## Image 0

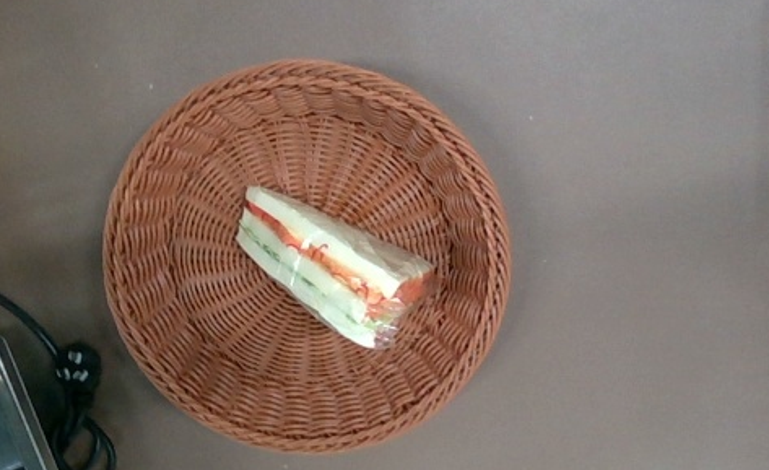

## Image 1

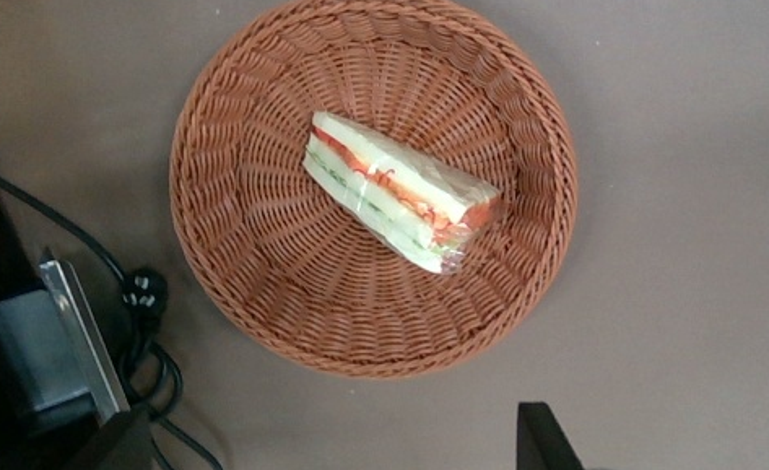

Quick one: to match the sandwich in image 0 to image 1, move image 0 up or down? Up.
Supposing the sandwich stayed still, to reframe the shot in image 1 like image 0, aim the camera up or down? Up.
